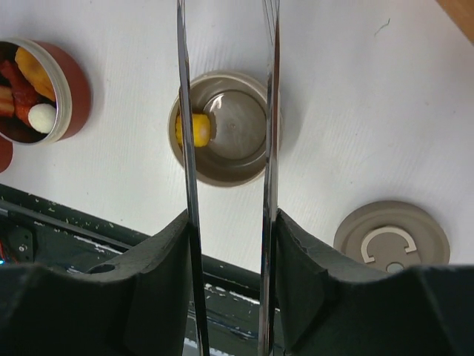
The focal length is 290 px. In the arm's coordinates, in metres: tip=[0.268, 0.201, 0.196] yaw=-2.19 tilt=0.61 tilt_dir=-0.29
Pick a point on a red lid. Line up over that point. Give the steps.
Red lid: pixel (7, 161)
Where the gripper would land: (271, 143)
Error right in the picture ≈ -0.367 m
Error up in the picture ≈ -0.039 m
Picture right, in the arm's axes = (cos(yaw), sin(yaw)) = (cos(-2.19), sin(-2.19)) = (-0.580, -0.814)
Picture up, in the arm's axes = (-sin(yaw), cos(yaw)) = (0.814, -0.580)
Move = error right × picture right + error up × picture up = -0.367 × (-0.580, -0.814) + (-0.039) × (0.814, -0.580) = (0.181, 0.321) m
Goal = tip + move = (0.268, 0.201) + (0.181, 0.321) = (0.449, 0.522) m
Length of the move = √(0.181² + 0.321²) = 0.369 m
Lined up already (within 0.02 m)? 0.369 ≥ 0.02, so no
